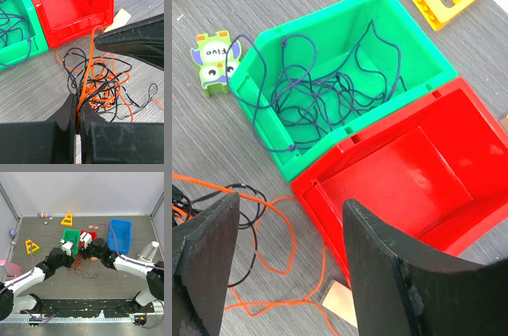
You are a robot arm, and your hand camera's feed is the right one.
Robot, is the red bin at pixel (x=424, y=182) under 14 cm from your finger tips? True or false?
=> false
